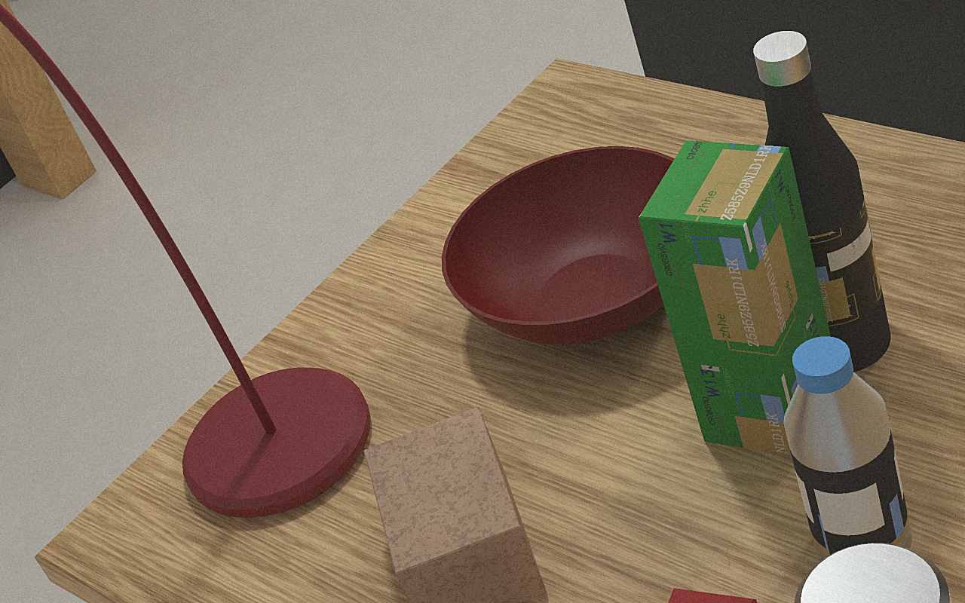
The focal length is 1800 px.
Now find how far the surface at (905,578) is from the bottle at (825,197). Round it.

approximately 0.3 metres

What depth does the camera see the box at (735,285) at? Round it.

approximately 1.0 metres

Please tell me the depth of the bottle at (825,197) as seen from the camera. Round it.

approximately 1.0 metres

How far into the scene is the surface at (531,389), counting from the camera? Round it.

approximately 1.2 metres

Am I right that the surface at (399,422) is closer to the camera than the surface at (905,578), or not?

nope

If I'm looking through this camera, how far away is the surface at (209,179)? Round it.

approximately 2.8 metres

